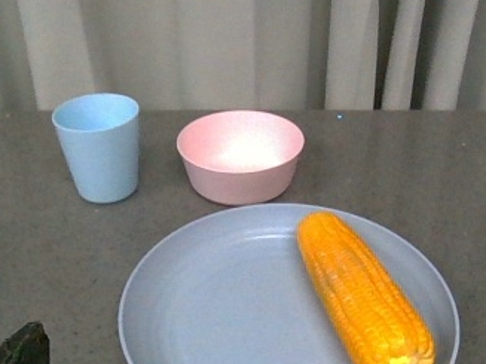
Find the true width of the cup. Measure in cm.
Answer:
I'd estimate 6.6 cm.
Guess the length of the cup. Measure in cm.
Answer:
Around 10.2 cm long.
So how far away from us is the cup in this picture, in cm?
Answer:
That's 50.5 cm.
Depth estimate for the corn, please. Measure in cm.
Answer:
Looks like 37.2 cm.
What's the range from the camera to the plate, in cm?
Answer:
40.7 cm.
